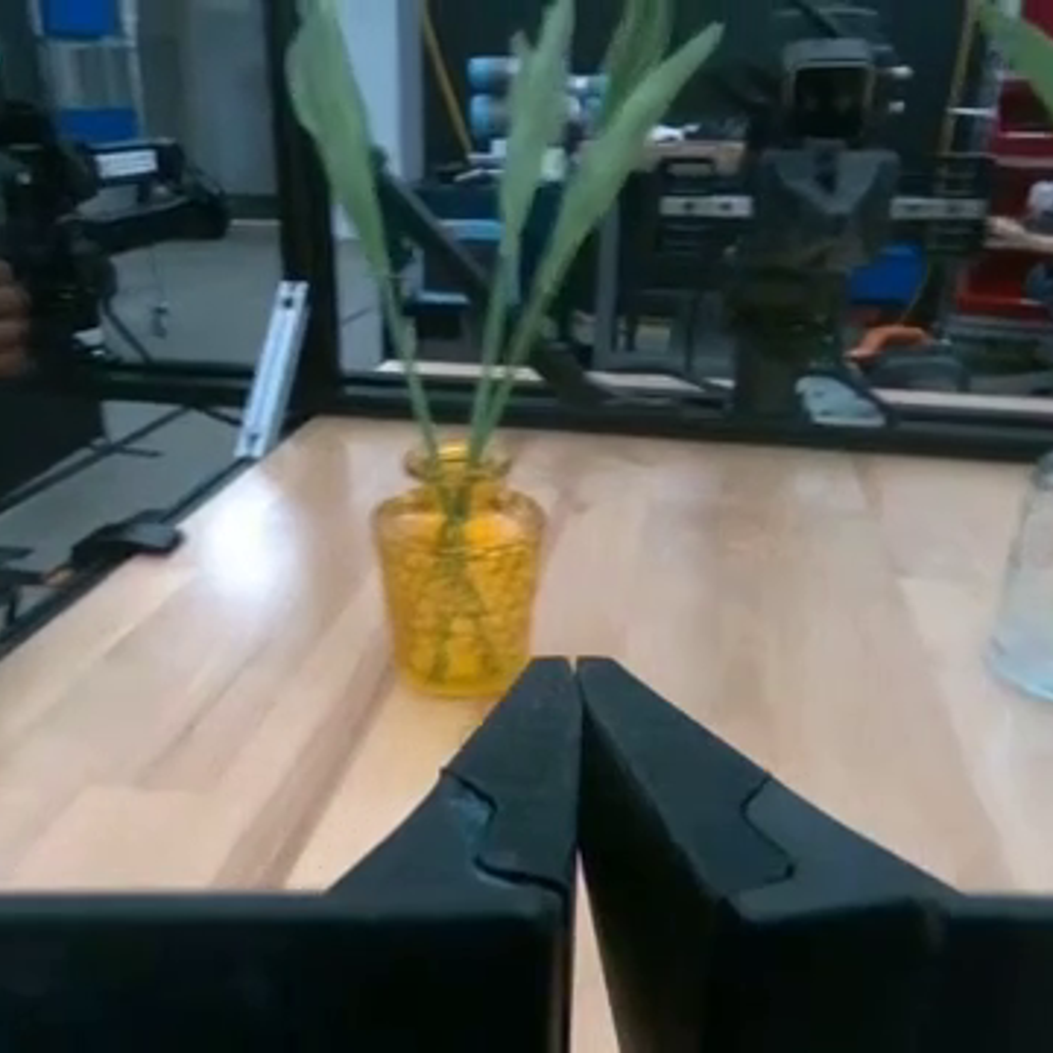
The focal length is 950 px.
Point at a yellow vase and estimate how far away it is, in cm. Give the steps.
Pixel: (460, 527)
Opposite edges: (457, 446), (457, 694)
Size in the image = 694 - 446 = 248 px
Real size: about 10.6 cm
Distance from the camera = focal length * real size / size in the image = 950 * 10.6 / 248 = 40.6 cm
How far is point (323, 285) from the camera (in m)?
0.737
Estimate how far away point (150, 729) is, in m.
0.381
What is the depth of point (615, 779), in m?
0.080
